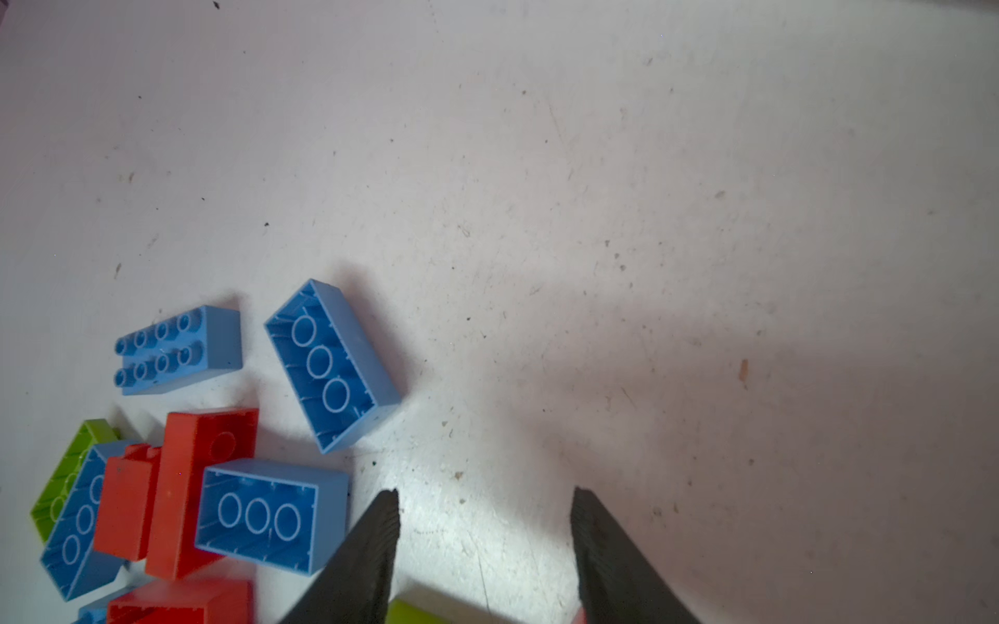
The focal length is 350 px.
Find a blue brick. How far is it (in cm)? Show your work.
Pixel: (348, 395)
Opposite edges: (291, 384), (368, 341)
Size in the image = √((368 - 291)² + (384 - 341)²) = 88 px
Physical size ≈ 3.7 cm
Depth = focal length · physical size / size in the image = 350 · 3.7 / 88 = 14.7 cm
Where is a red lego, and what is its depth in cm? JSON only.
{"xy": [130, 473], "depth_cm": 16.3}
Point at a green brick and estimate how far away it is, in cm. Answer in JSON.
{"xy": [95, 432], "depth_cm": 20.2}
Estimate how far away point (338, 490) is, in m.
0.152
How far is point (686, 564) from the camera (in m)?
0.119
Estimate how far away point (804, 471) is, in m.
0.113
